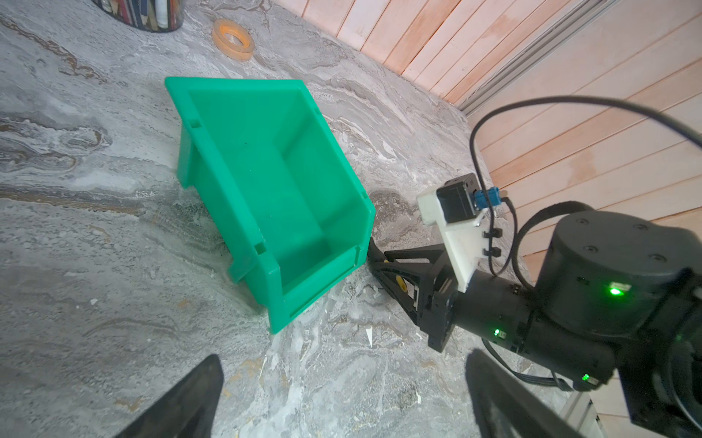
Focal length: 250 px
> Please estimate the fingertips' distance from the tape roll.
~37.7 cm.
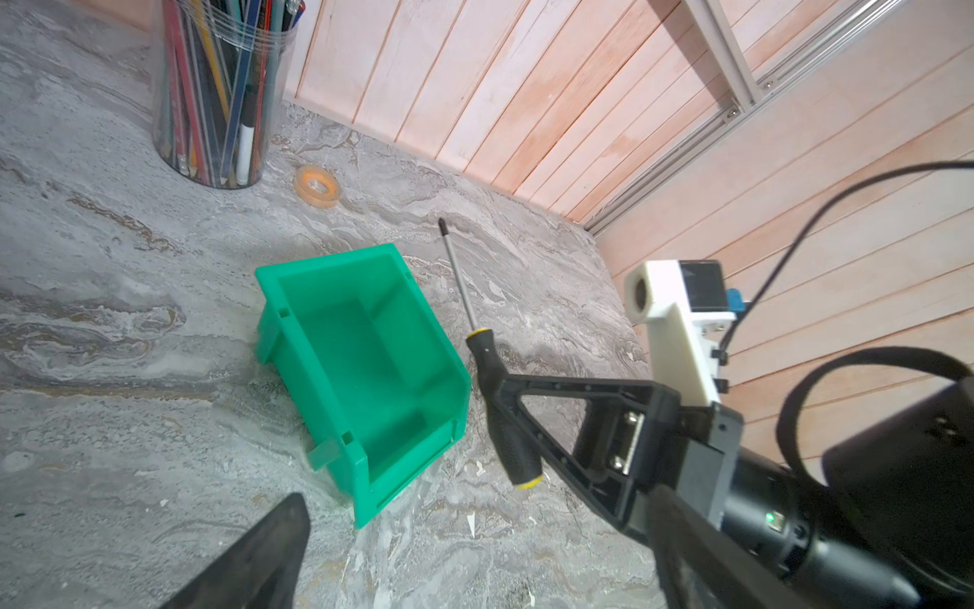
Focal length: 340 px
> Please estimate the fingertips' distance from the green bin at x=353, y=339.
~27.4 cm.
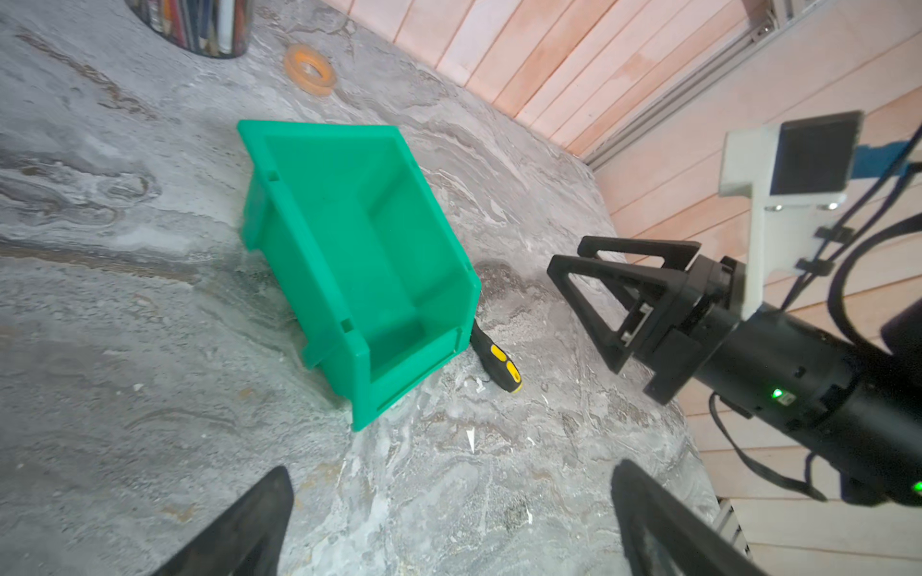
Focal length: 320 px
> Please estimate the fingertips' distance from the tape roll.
~39.2 cm.
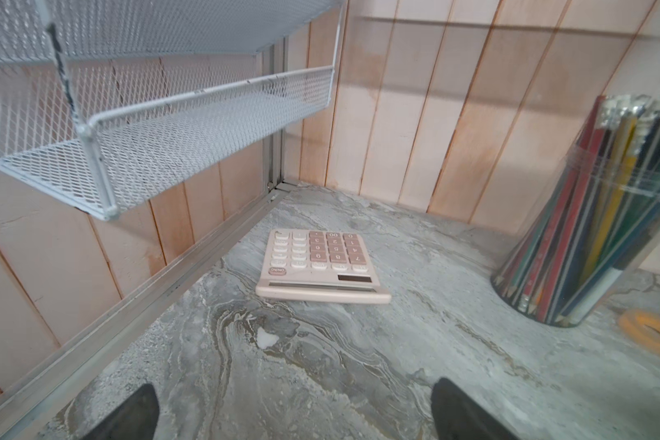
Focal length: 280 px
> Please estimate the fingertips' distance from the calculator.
~20.6 cm.
